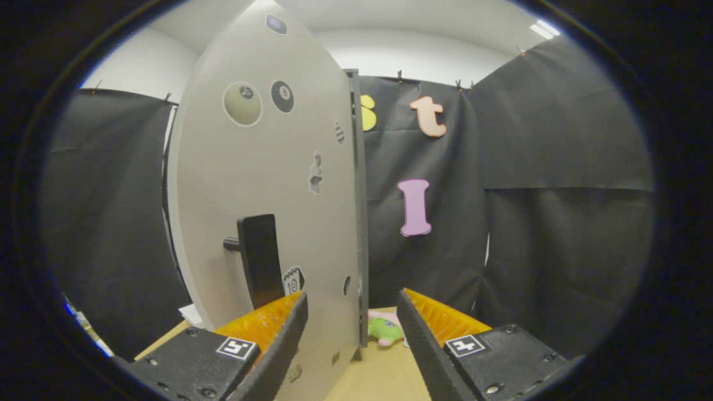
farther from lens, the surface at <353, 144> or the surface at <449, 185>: The surface at <449, 185>
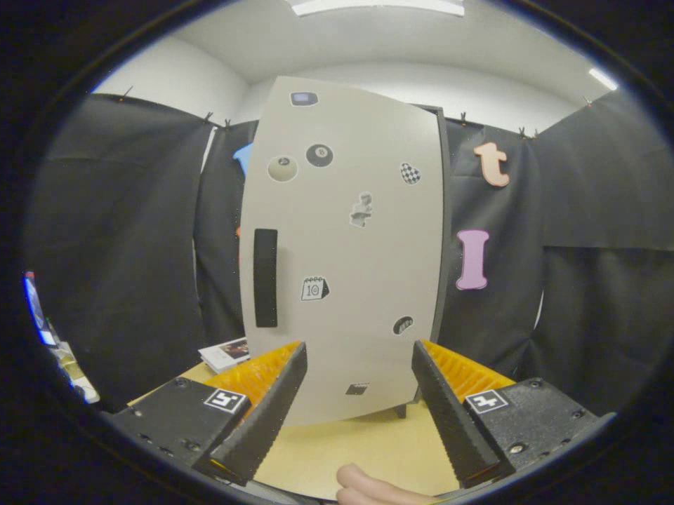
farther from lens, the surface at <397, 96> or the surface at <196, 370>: The surface at <397, 96>
